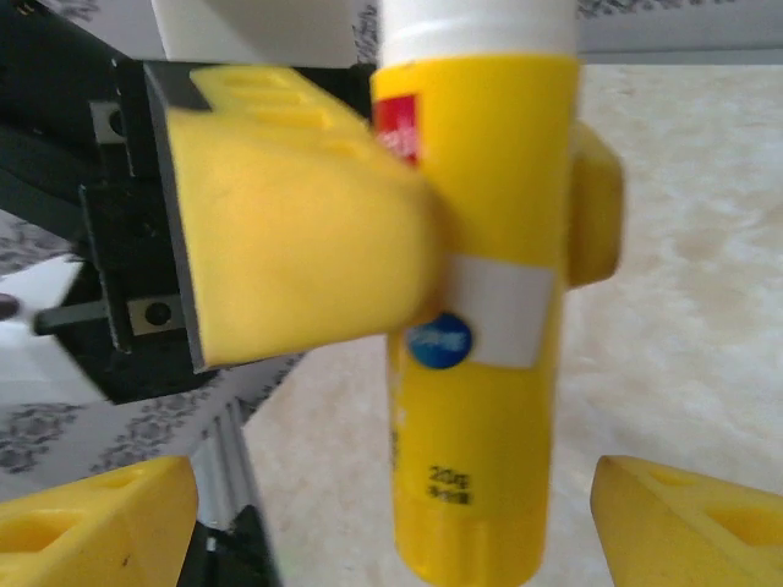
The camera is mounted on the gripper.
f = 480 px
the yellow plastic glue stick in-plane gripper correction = right: 0.8 centimeters, then up: 7.1 centimeters
